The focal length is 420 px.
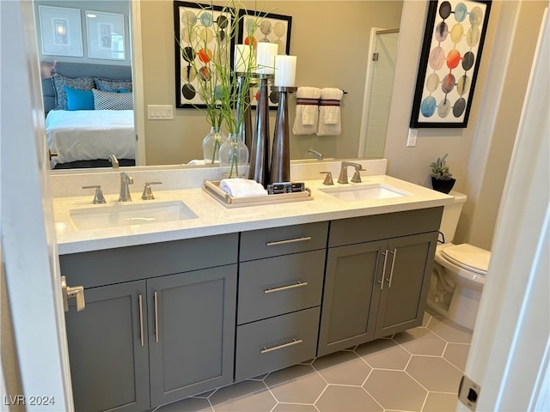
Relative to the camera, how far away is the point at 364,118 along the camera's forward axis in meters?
2.55

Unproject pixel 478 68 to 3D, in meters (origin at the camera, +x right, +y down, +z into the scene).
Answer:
(1.36, -0.92, 2.79)

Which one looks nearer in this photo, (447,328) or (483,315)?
(483,315)

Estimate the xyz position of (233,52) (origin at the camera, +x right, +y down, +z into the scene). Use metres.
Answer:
(-0.20, -0.75, 2.05)

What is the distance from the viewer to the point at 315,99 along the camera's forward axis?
7.82 feet

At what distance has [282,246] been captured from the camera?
1.80 m

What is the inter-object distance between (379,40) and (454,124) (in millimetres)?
835

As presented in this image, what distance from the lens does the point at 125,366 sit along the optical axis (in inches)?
63.8

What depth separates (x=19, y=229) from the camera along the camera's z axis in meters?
0.50

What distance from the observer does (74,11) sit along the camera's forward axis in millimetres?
1641

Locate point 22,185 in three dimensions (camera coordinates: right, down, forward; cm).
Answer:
(-30, -2, 49)

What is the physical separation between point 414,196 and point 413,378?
0.94 meters

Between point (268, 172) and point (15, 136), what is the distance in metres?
1.63

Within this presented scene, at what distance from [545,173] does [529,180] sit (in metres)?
0.02

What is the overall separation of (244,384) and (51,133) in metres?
1.44

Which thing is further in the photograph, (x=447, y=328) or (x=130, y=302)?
(x=447, y=328)

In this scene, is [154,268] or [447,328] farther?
[447,328]

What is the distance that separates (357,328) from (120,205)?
134 cm

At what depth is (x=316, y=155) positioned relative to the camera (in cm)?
243

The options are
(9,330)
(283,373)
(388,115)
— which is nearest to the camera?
(9,330)

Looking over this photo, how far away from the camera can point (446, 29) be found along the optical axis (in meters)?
2.56

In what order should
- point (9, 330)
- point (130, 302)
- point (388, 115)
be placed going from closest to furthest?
point (9, 330)
point (130, 302)
point (388, 115)

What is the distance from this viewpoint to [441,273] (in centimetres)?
277
